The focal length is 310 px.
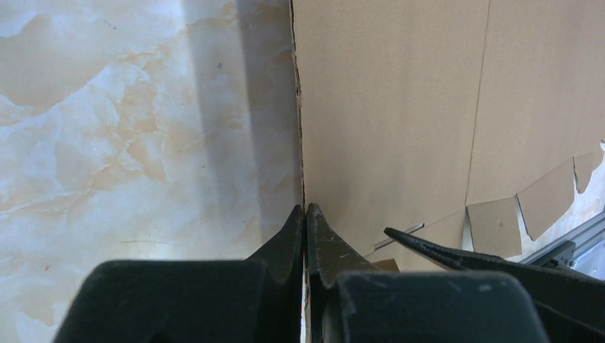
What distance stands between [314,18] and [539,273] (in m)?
0.164

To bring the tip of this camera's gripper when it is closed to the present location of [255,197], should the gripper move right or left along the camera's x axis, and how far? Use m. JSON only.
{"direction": "left", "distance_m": 0.030}

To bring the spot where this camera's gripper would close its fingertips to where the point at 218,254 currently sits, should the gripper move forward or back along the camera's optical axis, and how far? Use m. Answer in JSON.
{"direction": "forward", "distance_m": 0.022}

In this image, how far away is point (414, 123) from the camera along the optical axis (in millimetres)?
228

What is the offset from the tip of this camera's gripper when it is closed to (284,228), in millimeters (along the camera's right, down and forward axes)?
(-8, 1, -39)

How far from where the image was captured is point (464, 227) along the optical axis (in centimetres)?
30.1

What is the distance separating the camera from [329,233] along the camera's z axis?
106 millimetres

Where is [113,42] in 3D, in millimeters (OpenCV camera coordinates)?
(-78, -52, 122)

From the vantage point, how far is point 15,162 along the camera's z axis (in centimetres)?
11.6

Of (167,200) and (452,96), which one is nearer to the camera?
(167,200)

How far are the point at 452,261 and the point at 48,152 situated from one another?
0.188 meters

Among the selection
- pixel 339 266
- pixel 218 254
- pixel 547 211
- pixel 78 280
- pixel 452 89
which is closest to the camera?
pixel 339 266

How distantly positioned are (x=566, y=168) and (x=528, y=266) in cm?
35.6

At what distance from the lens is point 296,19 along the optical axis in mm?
160

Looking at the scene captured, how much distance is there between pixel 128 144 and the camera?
0.440 ft

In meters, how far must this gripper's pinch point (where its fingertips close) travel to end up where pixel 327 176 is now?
0.052

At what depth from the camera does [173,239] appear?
15.6 cm

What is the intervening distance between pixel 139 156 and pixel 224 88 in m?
0.050

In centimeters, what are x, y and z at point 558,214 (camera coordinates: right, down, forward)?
(35.3, 6.0, 42.9)

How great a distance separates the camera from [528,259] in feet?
1.398

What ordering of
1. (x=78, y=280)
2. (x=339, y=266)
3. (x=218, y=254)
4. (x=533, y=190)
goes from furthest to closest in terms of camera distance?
1. (x=533, y=190)
2. (x=218, y=254)
3. (x=78, y=280)
4. (x=339, y=266)

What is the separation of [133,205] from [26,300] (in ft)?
0.183

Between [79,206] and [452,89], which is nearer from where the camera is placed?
[79,206]

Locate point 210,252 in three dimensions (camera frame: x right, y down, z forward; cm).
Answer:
(-5.3, 4.4, 16.8)

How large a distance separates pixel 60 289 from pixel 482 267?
19.5cm

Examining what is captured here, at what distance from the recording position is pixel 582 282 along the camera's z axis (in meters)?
0.123

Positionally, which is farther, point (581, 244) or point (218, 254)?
point (581, 244)
